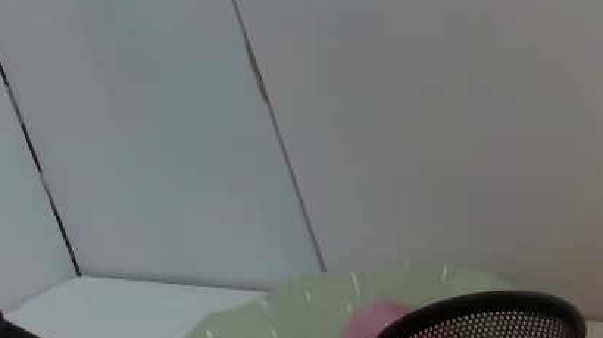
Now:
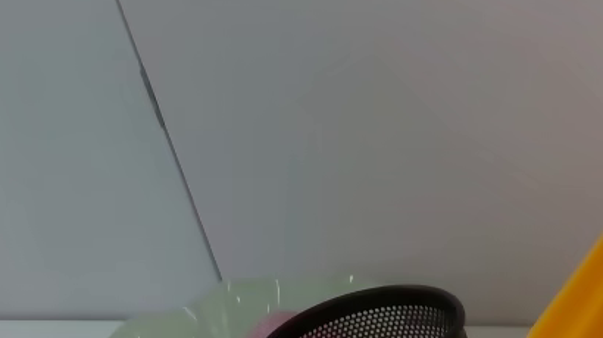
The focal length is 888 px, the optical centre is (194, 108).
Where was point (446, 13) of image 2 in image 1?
[577, 0]
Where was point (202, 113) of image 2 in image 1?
[308, 90]
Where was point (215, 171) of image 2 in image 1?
[319, 148]
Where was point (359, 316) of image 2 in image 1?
[475, 320]
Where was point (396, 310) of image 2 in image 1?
[515, 317]
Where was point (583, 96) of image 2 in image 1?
out of view
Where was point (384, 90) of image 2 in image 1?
[504, 76]
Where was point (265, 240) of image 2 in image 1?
[368, 220]
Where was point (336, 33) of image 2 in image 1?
[455, 15]
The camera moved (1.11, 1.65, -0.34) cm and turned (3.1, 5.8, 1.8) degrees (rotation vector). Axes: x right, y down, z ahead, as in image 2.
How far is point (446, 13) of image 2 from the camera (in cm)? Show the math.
Match in image 1: (577, 0)
Lens distortion: small
With the camera's turn undone = (577, 0) rotated by (-3.1, -5.8, -1.8) degrees = (470, 42)
Disparity in y = 42 - 13 = 29 px
Pixels from centre = 42 - 108 = -66 px
Depth = (focal length · move down - pixels from centre · move ahead) / disparity = (888 · 1.65 - (-66) · (-0.34)) / 29 = (1465.2 - 22.44) / 29 = 1442.76 / 29 = 49.8 cm
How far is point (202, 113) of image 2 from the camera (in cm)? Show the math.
Match in image 1: (308, 90)
Lens distortion: small
With the camera's turn undone = (308, 90) rotated by (-3.1, -5.8, -1.8) degrees = (218, 136)
Disparity in y = 136 - 113 = 23 px
Pixels from centre = 136 - 108 = 28 px
Depth = (focal length · move down - pixels from centre · move ahead) / disparity = (888 · 1.65 - 28 · (-0.34)) / 23 = (1465.2 - (-9.52)) / 23 = 1474.72 / 23 = 64.1 cm
